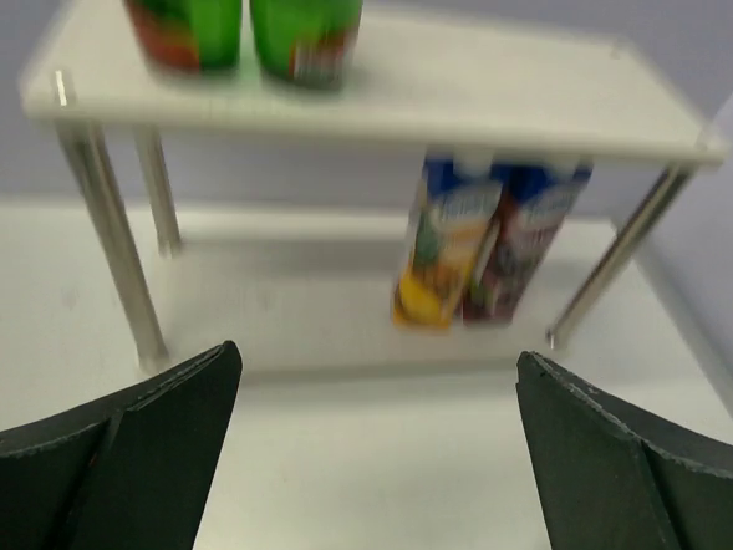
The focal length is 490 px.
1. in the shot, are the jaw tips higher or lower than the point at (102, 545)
higher
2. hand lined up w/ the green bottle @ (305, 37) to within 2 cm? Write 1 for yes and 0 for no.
0
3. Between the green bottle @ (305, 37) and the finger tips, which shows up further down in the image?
the finger tips
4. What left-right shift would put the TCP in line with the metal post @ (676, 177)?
right: 24.0 cm
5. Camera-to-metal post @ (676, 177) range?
41.0 cm
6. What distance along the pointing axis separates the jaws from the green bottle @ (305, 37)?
22.7 cm
